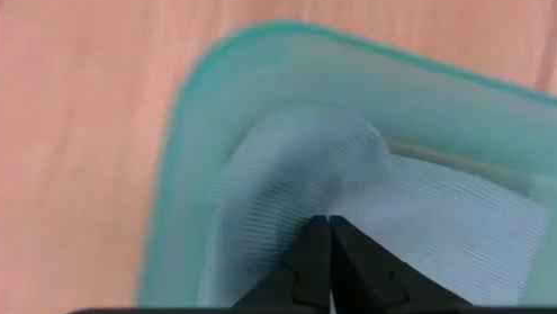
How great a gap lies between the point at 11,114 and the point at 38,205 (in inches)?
1.16

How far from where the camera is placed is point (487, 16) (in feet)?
0.42

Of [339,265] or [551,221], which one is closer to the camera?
[339,265]

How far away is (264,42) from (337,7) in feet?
0.09

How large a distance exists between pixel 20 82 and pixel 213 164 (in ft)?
0.21

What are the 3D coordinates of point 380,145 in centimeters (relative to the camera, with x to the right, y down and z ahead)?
(3.4, -0.4, 12.0)

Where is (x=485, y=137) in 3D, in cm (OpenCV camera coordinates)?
(7.6, -0.7, 12.9)

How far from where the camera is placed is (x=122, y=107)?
0.12 m

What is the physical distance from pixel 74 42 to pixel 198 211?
66mm

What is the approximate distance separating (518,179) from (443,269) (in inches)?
1.74

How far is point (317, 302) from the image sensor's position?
0.06 metres

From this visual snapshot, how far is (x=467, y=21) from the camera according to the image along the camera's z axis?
0.421ft

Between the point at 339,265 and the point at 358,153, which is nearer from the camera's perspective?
the point at 339,265

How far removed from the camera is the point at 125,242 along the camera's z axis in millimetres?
119

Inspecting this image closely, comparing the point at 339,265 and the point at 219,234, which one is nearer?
the point at 339,265

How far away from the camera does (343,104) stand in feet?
0.41

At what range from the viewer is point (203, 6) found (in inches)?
4.75

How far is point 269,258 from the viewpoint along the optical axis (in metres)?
0.12

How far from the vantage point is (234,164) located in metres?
0.12

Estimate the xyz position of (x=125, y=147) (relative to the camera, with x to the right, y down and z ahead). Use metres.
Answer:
(-0.049, -0.003, 0.119)

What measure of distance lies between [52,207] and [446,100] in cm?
13.7
